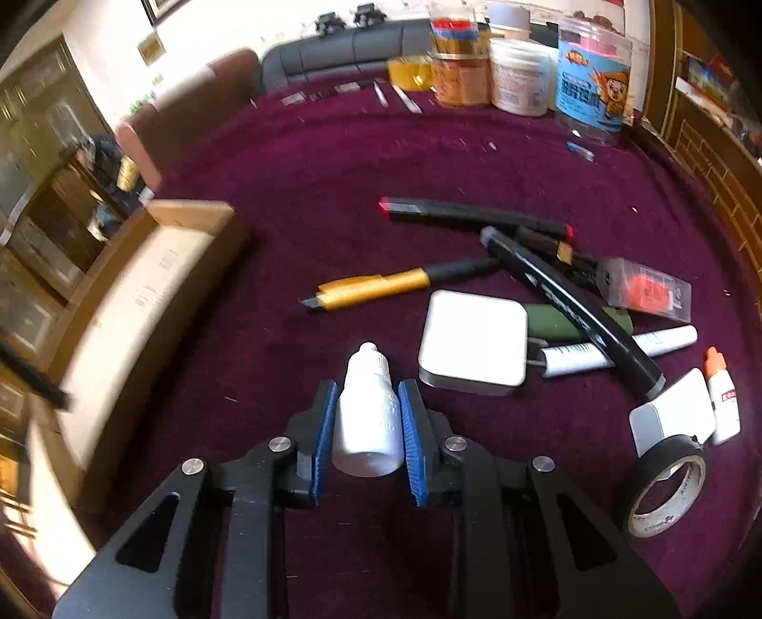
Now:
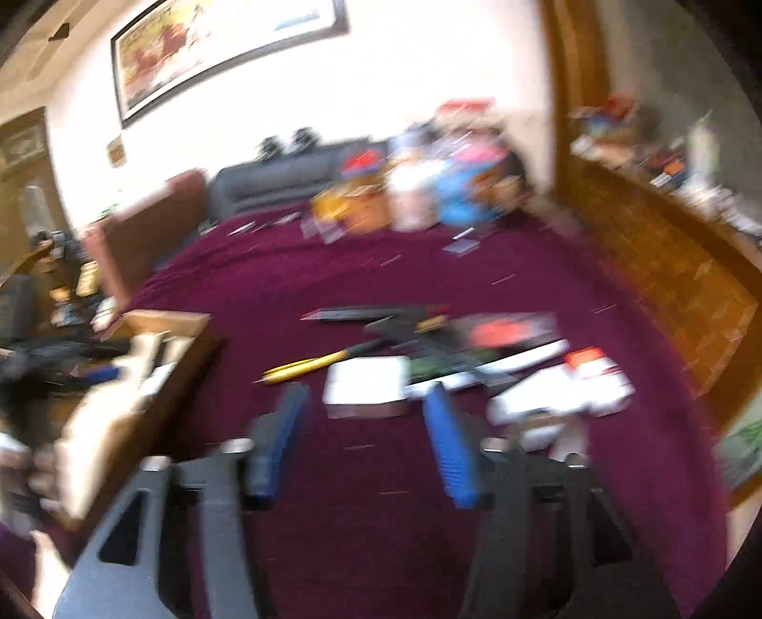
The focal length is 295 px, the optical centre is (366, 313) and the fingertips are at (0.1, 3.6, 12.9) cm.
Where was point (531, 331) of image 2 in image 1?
[669, 302]
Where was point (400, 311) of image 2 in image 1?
[507, 220]
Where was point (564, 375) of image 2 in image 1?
[704, 385]
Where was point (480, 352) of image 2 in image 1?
[624, 316]
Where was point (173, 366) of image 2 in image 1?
[188, 271]
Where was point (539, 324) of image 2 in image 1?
[675, 294]
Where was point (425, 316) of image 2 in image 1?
[552, 241]
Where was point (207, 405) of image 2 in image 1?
[229, 327]
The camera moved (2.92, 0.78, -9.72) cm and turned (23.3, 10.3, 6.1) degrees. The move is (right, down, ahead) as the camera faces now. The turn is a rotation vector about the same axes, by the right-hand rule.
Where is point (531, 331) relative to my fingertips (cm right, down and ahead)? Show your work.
Same point in image 1: (669, 302)
Lens distortion: too large to triangulate
Estimated depth ≈ 24.8 cm
Right of the camera ≈ 15.8 cm
Down from the camera ≈ 1.8 cm
From the fingertips = (right, down, depth) − fingertips = (15.8, 1.8, 24.8) − (0.1, 3.6, 12.9) = (15.7, -1.8, 11.9) cm
Between the fingers? no
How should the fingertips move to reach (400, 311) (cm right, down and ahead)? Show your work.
Same point in image 1: (507, 220)
Lens distortion: too large to triangulate
Estimated depth ≈ 30.4 cm
Right of the camera = (x − centre x) × depth ÷ focal length = (400 − 366) × 30.4 ÷ 295 = 3.5 cm
Down from the camera = (y − centre y) × depth ÷ focal length = (311 − 313) × 30.4 ÷ 295 = -0.2 cm
From the fingertips = (right, down, depth) − fingertips = (3.5, -0.2, 30.4) − (0.1, 3.6, 12.9) = (3.4, -3.8, 17.5) cm
Between the fingers? no
